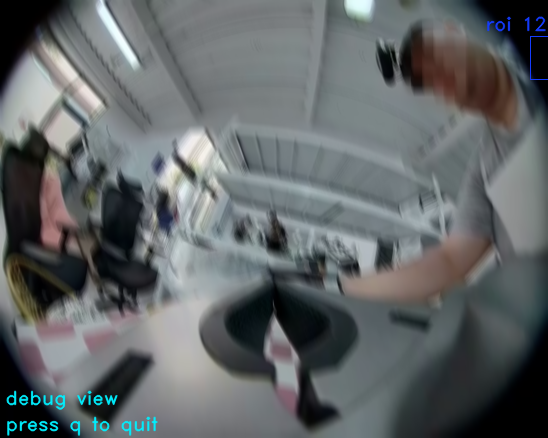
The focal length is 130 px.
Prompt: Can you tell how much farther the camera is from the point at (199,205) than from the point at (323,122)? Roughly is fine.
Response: 3.6 m

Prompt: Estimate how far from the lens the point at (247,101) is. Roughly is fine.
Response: 1.4 m

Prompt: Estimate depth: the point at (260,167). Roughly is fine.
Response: 1.3 m

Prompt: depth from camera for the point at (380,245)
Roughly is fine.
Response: 3.0 m

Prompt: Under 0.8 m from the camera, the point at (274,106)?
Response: no

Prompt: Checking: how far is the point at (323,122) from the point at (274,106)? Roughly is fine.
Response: 0.7 m

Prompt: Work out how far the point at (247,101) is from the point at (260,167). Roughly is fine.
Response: 1.1 m

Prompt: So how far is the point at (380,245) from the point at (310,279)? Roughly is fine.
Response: 4.1 m

